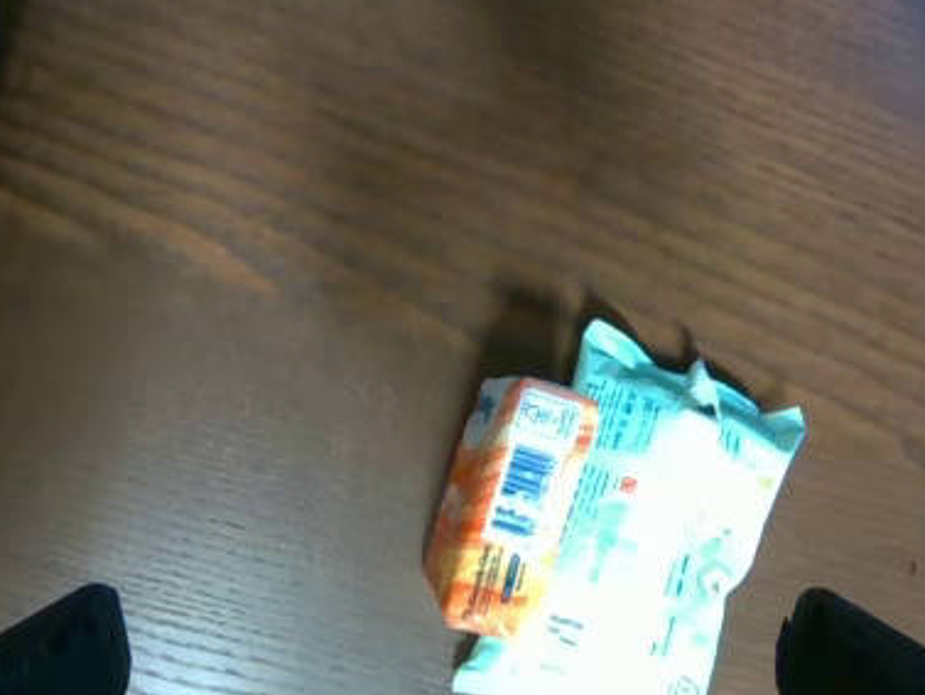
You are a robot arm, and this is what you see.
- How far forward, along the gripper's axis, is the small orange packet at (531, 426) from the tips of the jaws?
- 0.128 m.
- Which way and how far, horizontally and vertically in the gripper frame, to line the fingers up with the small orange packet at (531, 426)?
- Right: 0.025 m / down: 0.049 m.
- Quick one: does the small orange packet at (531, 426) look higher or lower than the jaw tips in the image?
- Higher.
